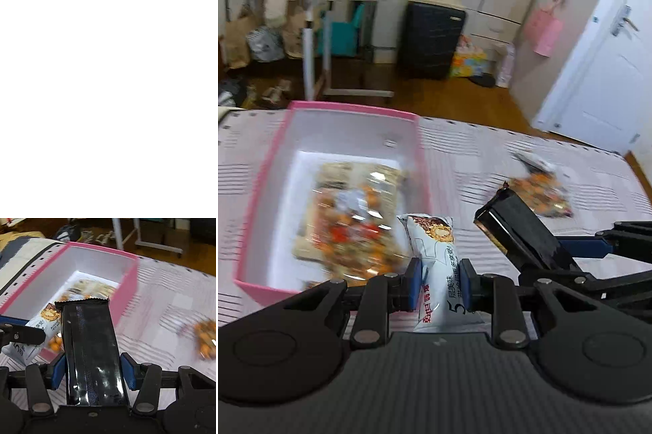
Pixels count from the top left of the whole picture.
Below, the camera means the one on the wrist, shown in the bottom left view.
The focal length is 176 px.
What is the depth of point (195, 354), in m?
0.299
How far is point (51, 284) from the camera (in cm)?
46.2
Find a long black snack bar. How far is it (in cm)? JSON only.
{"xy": [92, 342], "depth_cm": 14.0}
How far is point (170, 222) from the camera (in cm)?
139.9
